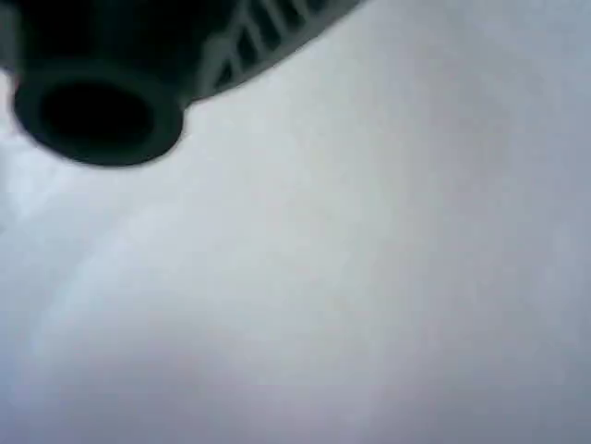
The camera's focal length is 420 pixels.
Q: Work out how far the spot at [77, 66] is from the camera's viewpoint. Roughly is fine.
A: 17 centimeters
